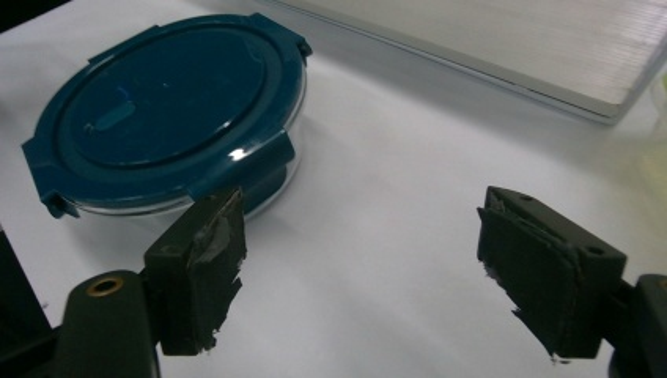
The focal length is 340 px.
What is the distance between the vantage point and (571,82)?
215 millimetres

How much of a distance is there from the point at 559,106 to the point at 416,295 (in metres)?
0.158

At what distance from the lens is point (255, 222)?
0.209 meters

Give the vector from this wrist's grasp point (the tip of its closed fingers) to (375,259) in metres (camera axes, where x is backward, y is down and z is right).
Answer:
(-0.073, 0.029, 0.014)

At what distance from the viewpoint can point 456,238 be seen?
7.25 inches

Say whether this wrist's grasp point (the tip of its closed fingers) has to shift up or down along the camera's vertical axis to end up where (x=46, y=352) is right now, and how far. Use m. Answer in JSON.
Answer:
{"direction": "down", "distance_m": 0.019}

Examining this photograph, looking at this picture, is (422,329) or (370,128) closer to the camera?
(422,329)

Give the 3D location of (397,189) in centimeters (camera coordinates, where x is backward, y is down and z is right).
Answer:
(-20.8, 0.0, 4.0)

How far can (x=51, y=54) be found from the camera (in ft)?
1.178

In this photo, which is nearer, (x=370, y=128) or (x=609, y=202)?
(x=609, y=202)

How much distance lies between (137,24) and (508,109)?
0.388 metres

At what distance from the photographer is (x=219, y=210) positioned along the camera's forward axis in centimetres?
8.6

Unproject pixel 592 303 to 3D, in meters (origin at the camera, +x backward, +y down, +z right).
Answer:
(-0.066, 0.022, 0.051)

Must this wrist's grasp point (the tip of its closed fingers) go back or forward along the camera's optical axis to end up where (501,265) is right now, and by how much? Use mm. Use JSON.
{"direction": "back", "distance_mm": 25}

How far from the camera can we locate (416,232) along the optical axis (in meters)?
0.190

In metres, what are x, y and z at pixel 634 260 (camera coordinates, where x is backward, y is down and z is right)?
(-0.164, 0.034, 0.147)

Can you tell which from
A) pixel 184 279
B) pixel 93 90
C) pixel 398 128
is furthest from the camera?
pixel 398 128

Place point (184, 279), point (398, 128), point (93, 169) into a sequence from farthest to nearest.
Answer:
1. point (398, 128)
2. point (93, 169)
3. point (184, 279)

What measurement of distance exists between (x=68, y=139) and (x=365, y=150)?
16.7 cm

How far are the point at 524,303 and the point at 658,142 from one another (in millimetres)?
195

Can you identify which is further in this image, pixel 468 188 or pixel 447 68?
pixel 447 68

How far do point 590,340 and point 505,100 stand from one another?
7.93 inches

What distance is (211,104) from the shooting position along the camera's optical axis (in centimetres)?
16.9

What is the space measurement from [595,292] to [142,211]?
160 mm

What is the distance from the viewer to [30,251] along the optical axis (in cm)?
22.2

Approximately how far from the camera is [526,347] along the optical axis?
0.151 metres

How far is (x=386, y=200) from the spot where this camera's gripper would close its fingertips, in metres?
0.095
